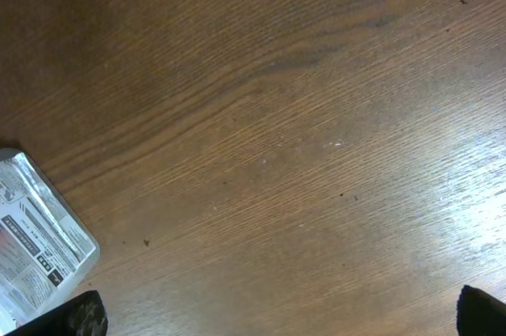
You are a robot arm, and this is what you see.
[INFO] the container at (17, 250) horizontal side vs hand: left
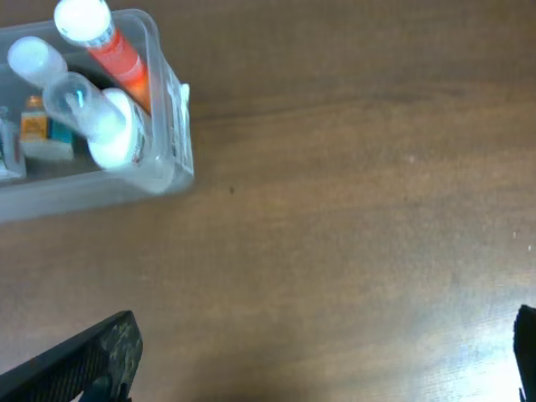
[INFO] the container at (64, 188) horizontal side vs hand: left
